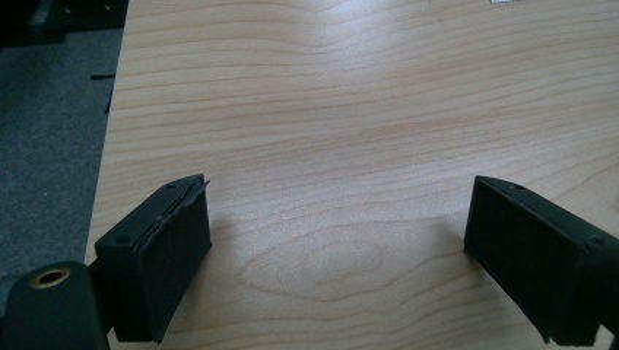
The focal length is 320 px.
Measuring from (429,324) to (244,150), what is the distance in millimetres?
85

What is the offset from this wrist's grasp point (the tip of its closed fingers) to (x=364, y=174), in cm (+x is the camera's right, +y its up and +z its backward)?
(1.0, 0.7, -0.4)

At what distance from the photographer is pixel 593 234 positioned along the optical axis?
0.06 meters

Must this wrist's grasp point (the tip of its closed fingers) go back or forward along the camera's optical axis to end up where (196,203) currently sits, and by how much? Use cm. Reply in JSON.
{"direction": "back", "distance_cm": 3.1}

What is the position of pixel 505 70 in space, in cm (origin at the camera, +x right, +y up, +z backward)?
(8.8, 4.6, -13.9)

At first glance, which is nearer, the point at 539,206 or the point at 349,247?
the point at 539,206

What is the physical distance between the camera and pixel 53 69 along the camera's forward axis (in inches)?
39.24

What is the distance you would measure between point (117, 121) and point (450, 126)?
5.28 inches

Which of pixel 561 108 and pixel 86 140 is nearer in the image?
pixel 561 108

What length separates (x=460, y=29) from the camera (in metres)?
0.15

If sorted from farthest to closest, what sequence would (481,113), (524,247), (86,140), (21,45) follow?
1. (21,45)
2. (86,140)
3. (481,113)
4. (524,247)

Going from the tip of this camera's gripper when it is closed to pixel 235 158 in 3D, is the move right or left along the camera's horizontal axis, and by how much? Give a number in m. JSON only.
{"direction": "left", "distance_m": 0.038}

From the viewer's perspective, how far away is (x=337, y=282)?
0.10 meters

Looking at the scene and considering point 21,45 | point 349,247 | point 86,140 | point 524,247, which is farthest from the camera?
point 21,45

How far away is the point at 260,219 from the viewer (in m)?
0.11

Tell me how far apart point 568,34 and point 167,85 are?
18.7 centimetres

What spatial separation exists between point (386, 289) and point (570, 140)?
0.10 m

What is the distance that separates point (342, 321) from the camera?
9.3 cm

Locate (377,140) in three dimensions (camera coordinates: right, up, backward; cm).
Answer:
(2.7, 1.3, -12.3)

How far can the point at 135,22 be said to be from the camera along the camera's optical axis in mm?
156

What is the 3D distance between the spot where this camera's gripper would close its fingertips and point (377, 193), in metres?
0.01

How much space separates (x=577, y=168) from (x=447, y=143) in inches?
1.89

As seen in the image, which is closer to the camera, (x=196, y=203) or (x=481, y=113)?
(x=196, y=203)

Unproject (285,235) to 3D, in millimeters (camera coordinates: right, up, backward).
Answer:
(-8, -20, -106)

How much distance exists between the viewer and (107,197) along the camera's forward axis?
11.2 centimetres

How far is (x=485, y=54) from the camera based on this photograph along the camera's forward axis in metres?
0.14

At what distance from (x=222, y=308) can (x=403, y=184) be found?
7.3cm
